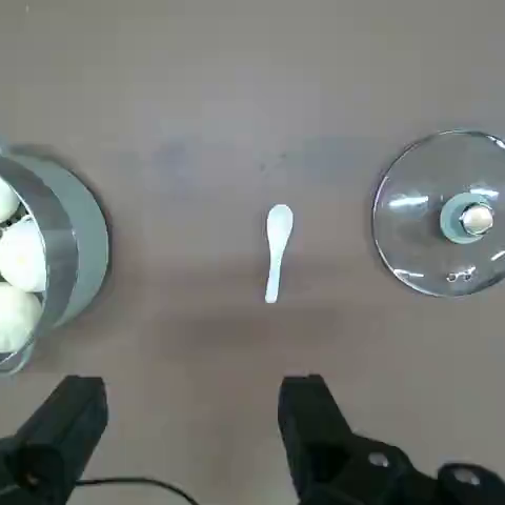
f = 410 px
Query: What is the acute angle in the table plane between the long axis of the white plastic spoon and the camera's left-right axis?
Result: about 79 deg
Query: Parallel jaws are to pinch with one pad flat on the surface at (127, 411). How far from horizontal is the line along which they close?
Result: about 90 deg
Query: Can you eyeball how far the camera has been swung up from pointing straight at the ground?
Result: about 9 deg
